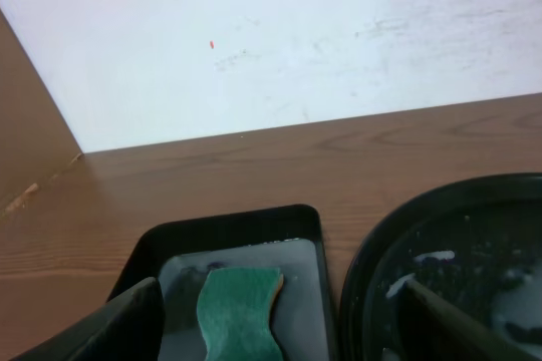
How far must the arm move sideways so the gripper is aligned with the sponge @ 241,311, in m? 0.029 meters left.
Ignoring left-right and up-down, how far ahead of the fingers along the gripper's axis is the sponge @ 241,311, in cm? 11.1 centimeters.
